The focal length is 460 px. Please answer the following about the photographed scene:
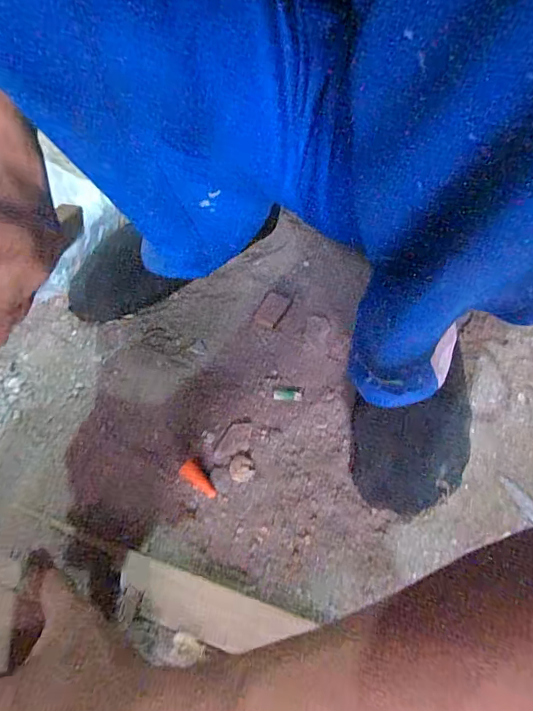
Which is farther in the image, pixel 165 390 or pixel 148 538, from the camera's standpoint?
pixel 165 390

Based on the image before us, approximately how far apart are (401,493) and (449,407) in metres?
0.085

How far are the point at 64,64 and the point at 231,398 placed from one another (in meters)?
0.276

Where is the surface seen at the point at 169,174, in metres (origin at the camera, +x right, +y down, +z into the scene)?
(-0.076, -0.143, 0.360)

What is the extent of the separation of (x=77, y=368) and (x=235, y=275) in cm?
19.1

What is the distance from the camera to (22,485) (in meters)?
0.379

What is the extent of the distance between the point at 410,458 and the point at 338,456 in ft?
0.202

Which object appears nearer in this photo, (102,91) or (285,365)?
(102,91)

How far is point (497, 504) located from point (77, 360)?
403 mm

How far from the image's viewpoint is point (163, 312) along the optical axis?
0.476 m

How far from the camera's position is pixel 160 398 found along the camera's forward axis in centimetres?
42.9

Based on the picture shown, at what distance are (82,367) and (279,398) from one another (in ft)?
0.630

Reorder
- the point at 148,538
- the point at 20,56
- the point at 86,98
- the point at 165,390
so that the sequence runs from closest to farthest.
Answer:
the point at 20,56
the point at 86,98
the point at 148,538
the point at 165,390

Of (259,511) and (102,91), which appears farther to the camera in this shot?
(259,511)

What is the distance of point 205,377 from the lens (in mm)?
436

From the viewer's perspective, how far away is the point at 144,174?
0.348 m

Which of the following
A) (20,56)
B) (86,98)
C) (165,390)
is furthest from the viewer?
(165,390)

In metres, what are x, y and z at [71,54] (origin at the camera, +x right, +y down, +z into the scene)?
(-0.116, -0.179, 0.271)

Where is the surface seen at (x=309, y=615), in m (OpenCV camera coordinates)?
(0.032, 0.193, 0.339)

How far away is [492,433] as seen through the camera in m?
0.420

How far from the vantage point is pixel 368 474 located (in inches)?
15.57

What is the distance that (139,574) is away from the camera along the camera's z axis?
34.8cm

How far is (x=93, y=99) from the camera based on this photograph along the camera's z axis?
0.291 meters
